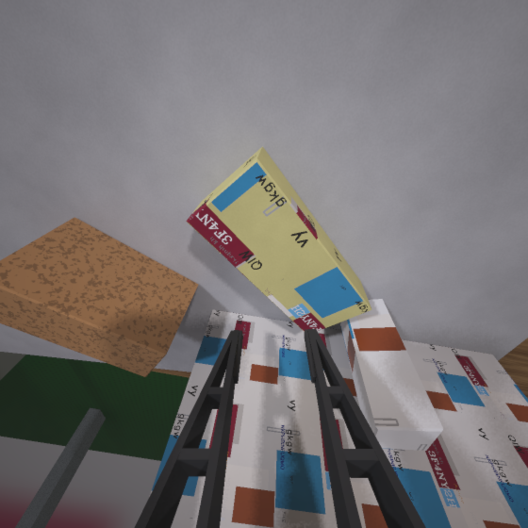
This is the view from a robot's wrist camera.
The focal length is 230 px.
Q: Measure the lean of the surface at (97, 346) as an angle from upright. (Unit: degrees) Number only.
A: 90
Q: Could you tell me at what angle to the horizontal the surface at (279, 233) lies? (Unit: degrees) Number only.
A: 0
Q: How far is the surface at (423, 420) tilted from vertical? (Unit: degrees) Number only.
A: 0
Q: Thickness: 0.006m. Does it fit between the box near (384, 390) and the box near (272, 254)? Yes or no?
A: Yes.
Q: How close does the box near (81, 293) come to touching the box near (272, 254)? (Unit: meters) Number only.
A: 0.050
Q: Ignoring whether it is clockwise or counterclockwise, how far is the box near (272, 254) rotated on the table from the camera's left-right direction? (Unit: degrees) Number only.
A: 51
